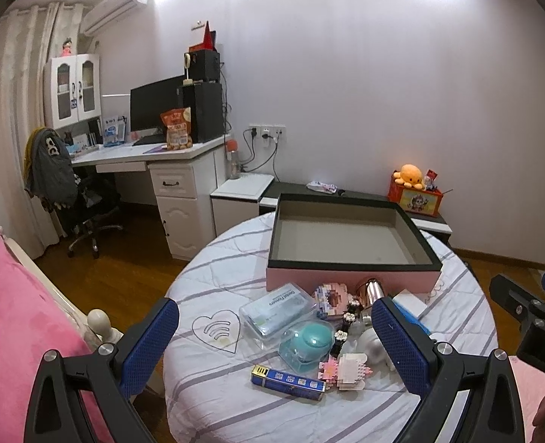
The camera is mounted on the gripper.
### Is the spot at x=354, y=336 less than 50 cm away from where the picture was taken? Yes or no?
Yes.

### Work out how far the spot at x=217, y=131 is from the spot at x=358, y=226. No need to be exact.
120 cm.

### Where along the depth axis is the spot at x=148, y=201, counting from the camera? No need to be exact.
201 cm.

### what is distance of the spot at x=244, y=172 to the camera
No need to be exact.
164 cm.

